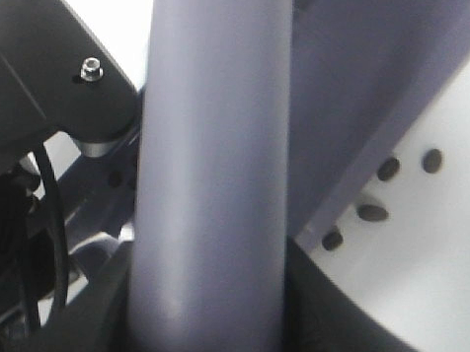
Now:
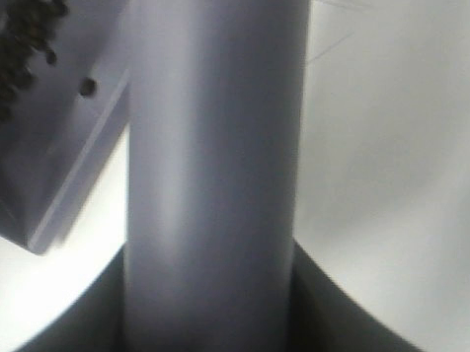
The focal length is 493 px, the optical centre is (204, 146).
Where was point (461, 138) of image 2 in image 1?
out of view
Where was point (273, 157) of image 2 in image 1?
moved
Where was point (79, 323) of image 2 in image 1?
on the gripper
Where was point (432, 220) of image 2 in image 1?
out of view
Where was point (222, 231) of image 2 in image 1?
moved
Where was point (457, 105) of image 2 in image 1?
out of view
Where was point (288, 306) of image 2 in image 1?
on the gripper
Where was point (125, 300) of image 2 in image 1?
on the gripper
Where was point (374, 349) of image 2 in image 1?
on the gripper
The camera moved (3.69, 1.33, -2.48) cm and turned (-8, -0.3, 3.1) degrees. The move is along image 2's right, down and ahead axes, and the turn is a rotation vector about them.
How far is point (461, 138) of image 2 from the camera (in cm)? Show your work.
In image 1: out of view, so can't triangulate
Estimated depth ≈ 21.4 cm
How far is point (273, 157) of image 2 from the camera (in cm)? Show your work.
In image 1: it moved, so can't triangulate
Estimated depth ≈ 8.4 cm
